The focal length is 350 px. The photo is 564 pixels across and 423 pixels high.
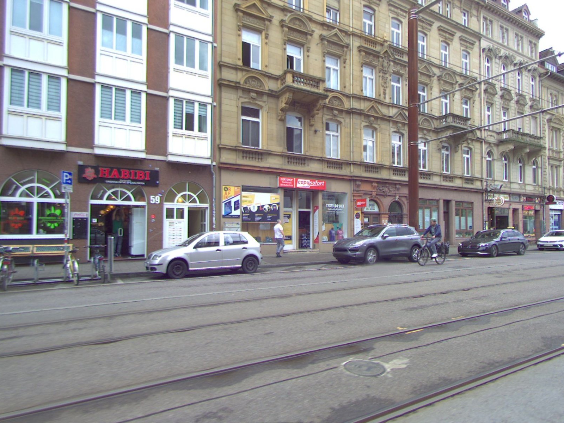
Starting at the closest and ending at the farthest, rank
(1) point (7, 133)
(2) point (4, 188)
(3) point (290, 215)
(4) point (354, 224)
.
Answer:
1. (1) point (7, 133)
2. (2) point (4, 188)
3. (3) point (290, 215)
4. (4) point (354, 224)

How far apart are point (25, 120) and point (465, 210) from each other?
27756 millimetres

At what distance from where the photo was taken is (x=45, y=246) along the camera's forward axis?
43.1 ft

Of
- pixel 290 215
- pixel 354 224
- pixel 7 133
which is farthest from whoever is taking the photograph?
pixel 354 224

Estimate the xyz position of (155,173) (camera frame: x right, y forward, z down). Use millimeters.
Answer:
(-5436, 15090, -1588)

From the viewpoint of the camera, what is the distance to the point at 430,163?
24.4 meters

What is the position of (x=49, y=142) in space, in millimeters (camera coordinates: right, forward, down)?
(-8558, 12950, -2426)

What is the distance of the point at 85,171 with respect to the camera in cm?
1376

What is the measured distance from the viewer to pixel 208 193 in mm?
16323

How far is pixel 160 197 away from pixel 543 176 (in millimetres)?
34870

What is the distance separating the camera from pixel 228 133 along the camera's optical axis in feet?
55.7

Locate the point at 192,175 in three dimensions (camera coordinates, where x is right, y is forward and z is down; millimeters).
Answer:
(-4086, 15961, -1572)

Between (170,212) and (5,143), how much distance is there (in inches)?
281

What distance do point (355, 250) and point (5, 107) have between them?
1382 centimetres

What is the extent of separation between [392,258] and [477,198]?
15459 millimetres

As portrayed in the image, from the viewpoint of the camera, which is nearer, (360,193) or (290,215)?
(290,215)

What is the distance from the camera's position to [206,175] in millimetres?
16286

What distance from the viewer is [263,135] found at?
58.6 ft

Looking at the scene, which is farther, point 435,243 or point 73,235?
point 435,243

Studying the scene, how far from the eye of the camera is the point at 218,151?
1671 cm

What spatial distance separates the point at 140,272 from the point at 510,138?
95.2 feet

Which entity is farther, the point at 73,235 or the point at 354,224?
the point at 354,224

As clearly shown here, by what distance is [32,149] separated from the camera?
13048 mm
